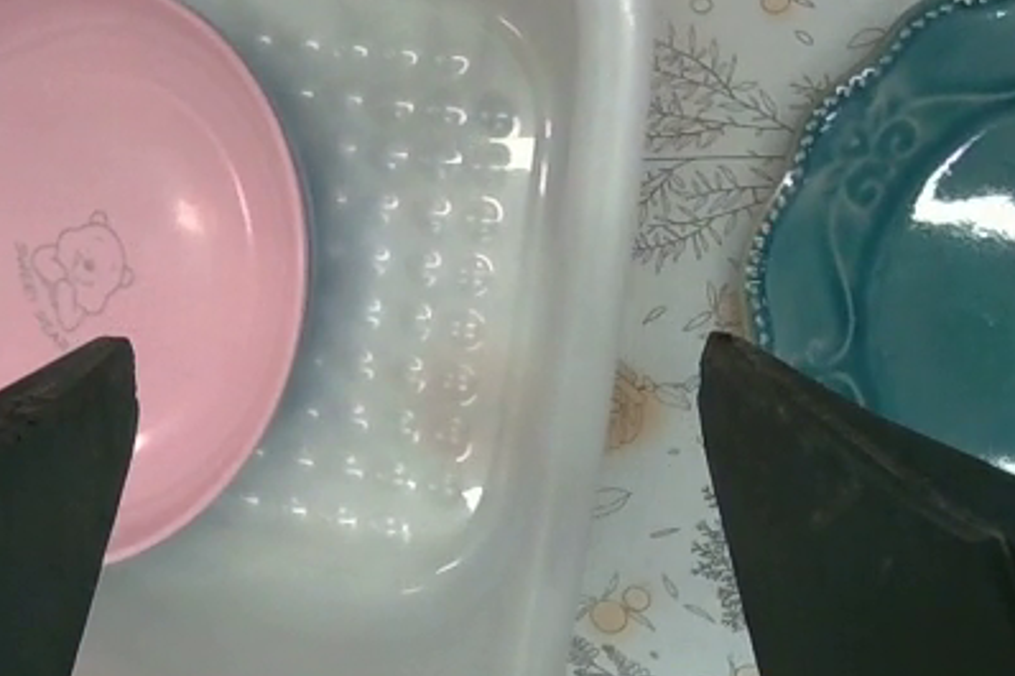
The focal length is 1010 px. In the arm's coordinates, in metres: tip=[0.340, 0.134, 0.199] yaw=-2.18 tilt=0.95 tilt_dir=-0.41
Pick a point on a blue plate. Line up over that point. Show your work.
Blue plate: pixel (995, 256)
Going straight down, the gripper lands at: (578, 319)
Error right in the picture ~ 0.122 m
Error up in the picture ~ 0.019 m
Picture right, in the arm's axes = (cos(yaw), sin(yaw)) = (cos(-2.18), sin(-2.18)) = (-0.572, -0.820)
Picture up, in the arm's axes = (-sin(yaw), cos(yaw)) = (0.820, -0.572)
Move = error right * picture right + error up * picture up = 0.122 * (-0.572, -0.820) + 0.019 * (0.820, -0.572) = (-0.054, -0.111) m
Goal = tip + move = (0.340, 0.134) + (-0.054, -0.111) = (0.286, 0.023) m
Distance to move = sqrt((-0.054)**2 + (-0.111)**2) = 0.123 m
Lined up to begin with (within 0.02 m)? 0.123 >= 0.02, so no
